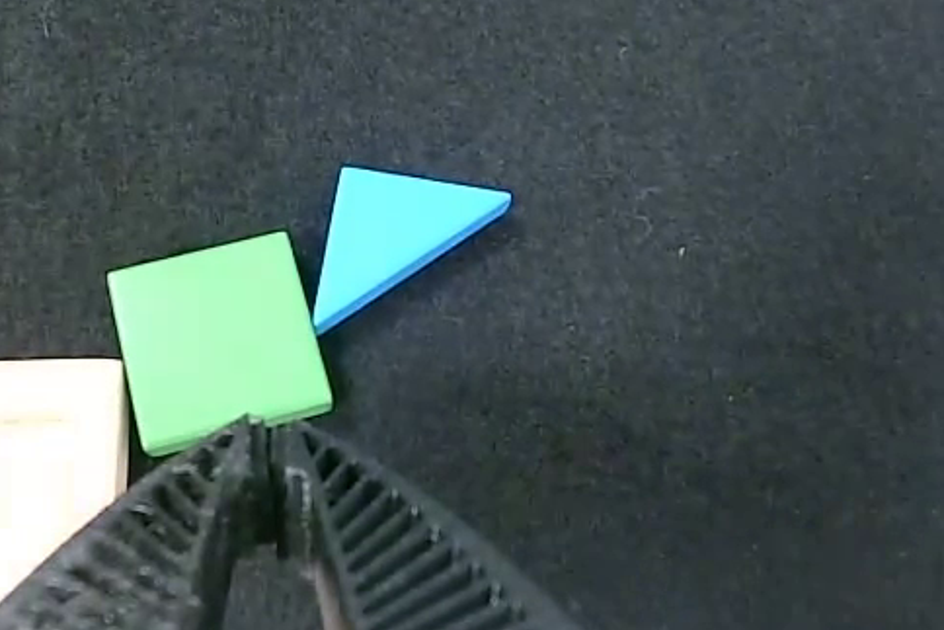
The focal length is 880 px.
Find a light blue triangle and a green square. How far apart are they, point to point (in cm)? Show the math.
Light blue triangle: pixel (394, 233), depth ≈ 17.3 cm
Green square: pixel (221, 340), depth ≈ 16.5 cm
Gap in the image plane ≈ 3.9 cm
Depth gap = 17.3 − 16.5 = 0.8 cm
Distance = √(gap in the image plane² + depth gap²) = √(3.9² + 0.8²) = 4.0 cm
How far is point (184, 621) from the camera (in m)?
0.091
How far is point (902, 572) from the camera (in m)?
0.163
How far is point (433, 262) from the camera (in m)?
0.179
